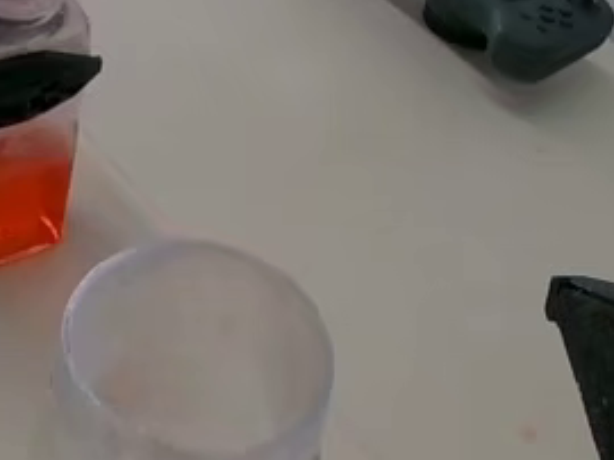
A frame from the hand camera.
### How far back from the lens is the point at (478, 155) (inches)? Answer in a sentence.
The point at (478, 155) is at a depth of 21.4in.

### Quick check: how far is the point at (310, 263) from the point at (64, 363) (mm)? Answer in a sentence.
The distance from the point at (310, 263) to the point at (64, 363) is 272mm.

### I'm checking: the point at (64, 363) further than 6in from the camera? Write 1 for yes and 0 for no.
1

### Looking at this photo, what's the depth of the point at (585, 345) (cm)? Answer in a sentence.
The point at (585, 345) lies at roughly 10.3cm from the camera.

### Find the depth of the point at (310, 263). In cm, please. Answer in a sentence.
Along the camera's viewing axis, the point at (310, 263) is 44.7cm out.

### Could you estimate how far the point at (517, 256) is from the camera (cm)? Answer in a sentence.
Relative to the camera, the point at (517, 256) sits at a depth of 48.5cm.

